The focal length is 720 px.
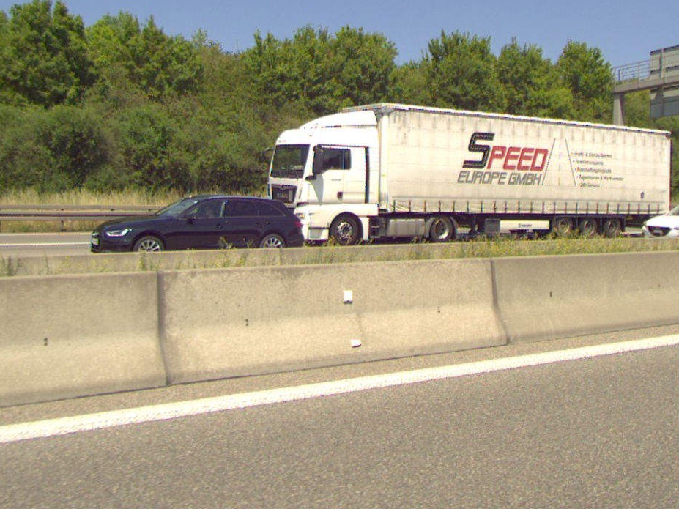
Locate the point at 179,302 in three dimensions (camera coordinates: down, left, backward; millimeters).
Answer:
(357, 1271, -5724)

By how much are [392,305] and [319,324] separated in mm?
835

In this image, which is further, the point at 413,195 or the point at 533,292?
the point at 413,195

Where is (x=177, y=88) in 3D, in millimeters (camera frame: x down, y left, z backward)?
(-9971, 10173, -44179)

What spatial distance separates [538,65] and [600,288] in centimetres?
5511

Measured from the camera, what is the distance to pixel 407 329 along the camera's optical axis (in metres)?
6.77

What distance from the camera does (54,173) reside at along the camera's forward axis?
109 feet

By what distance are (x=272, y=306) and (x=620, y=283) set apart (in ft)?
15.1

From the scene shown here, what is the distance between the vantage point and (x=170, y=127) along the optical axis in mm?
36064

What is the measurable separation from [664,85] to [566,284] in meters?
34.5

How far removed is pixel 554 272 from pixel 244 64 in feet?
133

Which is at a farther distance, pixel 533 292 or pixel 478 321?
pixel 533 292

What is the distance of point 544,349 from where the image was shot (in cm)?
690

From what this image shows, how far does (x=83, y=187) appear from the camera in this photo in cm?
3391

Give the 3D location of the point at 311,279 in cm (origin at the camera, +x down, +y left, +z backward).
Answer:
(20, 24, -634)

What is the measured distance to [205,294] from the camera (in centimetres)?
583

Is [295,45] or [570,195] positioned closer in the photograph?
[570,195]

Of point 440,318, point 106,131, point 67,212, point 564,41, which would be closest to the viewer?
point 440,318

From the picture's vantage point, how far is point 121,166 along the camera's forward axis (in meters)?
35.4

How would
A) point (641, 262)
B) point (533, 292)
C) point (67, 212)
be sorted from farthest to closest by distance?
1. point (67, 212)
2. point (641, 262)
3. point (533, 292)

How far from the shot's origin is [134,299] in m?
5.51

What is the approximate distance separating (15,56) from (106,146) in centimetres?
773

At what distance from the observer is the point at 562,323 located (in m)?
7.85
